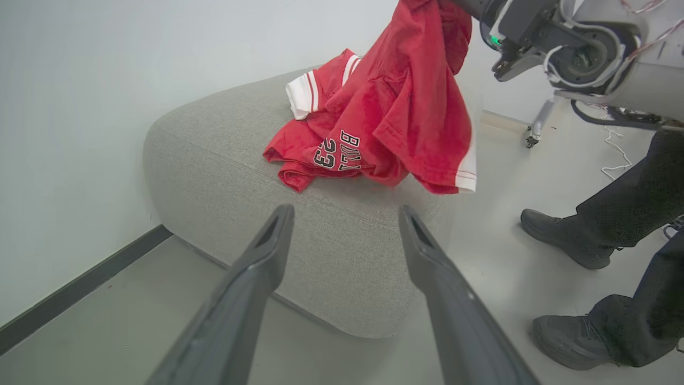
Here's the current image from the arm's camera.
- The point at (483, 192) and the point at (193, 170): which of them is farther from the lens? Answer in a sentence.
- The point at (483, 192) is the farther one.
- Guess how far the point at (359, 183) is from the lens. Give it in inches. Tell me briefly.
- Approximately 14.4 inches.
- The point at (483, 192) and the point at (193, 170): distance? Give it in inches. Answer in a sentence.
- It's about 39.2 inches.
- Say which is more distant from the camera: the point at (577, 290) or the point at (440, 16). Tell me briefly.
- The point at (577, 290), by depth.
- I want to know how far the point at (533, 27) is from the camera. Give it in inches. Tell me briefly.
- Somewhere near 7.4 inches.
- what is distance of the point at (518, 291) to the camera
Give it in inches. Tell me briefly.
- About 26.6 inches.
